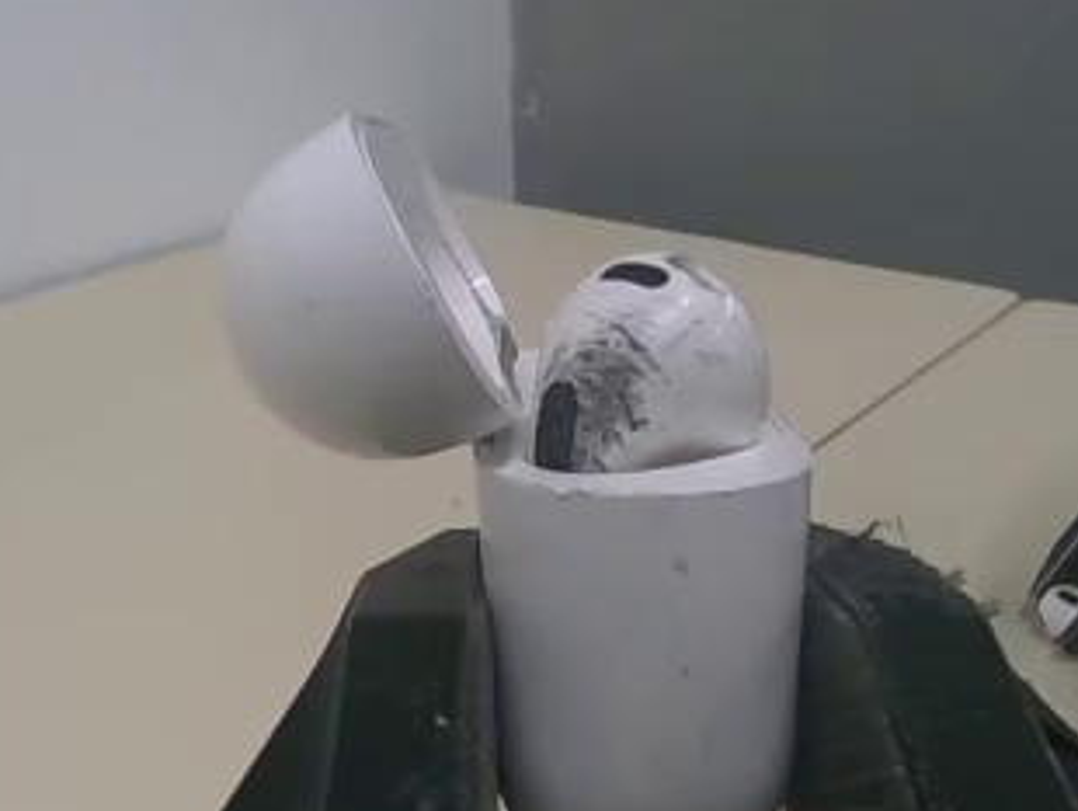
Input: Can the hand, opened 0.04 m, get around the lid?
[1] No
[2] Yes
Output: [2] Yes
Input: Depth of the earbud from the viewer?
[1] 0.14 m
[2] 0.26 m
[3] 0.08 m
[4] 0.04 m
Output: [3] 0.08 m
